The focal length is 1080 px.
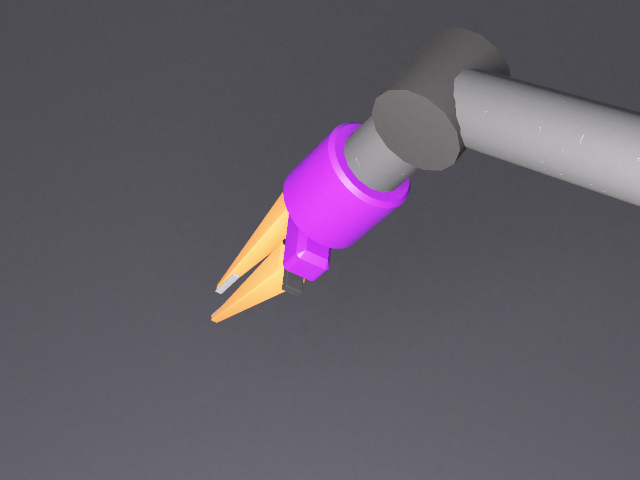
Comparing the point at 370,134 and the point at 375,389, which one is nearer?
the point at 370,134

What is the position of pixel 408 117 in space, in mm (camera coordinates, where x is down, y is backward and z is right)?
(-69, -609, 50)

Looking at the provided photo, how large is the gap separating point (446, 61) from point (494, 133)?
0.189ft

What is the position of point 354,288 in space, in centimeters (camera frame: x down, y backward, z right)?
(5.2, -115.0, 3.7)

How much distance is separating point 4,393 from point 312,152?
0.548 meters

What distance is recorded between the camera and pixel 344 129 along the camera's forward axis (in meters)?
0.678

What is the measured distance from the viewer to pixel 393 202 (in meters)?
0.671

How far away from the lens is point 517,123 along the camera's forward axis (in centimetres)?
56.5

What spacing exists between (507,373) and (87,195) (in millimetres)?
528

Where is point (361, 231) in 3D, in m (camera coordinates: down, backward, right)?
(-0.005, -0.690, 0.027)

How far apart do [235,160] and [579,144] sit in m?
0.781

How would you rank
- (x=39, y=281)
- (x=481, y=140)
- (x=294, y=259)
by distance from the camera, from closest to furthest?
1. (x=481, y=140)
2. (x=294, y=259)
3. (x=39, y=281)

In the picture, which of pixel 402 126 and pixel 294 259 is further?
pixel 294 259

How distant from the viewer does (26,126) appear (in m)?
1.338

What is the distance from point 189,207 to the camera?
4.058ft

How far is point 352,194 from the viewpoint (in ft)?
2.158

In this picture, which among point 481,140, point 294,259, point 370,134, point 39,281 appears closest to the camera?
point 481,140

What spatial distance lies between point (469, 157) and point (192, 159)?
329 millimetres

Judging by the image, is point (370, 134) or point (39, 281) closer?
point (370, 134)

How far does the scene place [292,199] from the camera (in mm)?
691

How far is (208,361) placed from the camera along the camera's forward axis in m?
1.098

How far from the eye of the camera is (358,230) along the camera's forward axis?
68.7 centimetres

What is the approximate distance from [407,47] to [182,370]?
555 millimetres
